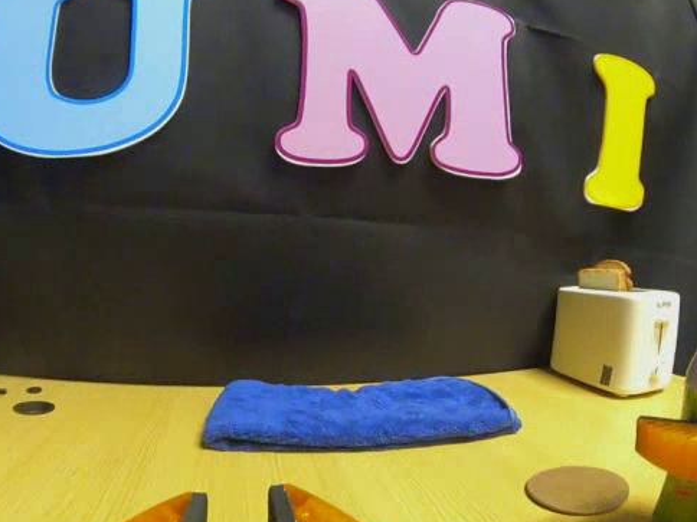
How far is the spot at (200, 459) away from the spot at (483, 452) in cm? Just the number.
28.0
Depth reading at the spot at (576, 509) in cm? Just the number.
27.2
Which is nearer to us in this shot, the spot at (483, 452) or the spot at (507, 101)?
spot at (483, 452)
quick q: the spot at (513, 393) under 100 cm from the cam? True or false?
True.
